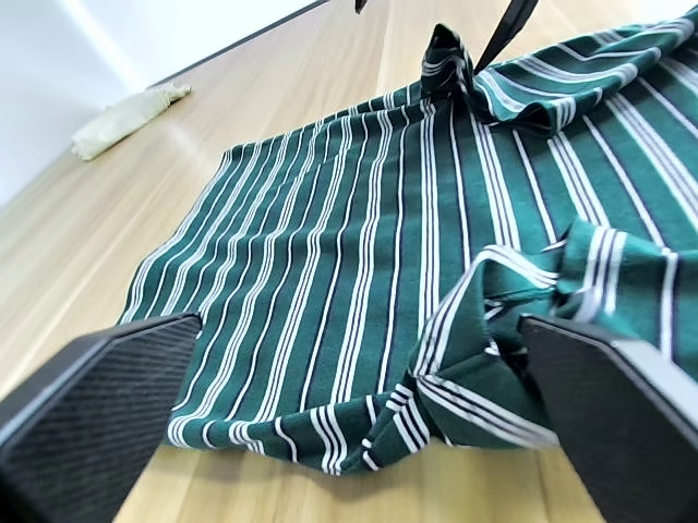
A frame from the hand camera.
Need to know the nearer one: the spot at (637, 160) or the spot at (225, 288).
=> the spot at (637, 160)
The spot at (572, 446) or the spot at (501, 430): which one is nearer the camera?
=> the spot at (572, 446)
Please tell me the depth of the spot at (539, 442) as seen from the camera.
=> about 3.9 inches
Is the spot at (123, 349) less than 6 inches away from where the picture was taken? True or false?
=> true
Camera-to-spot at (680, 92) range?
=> about 6.7 inches
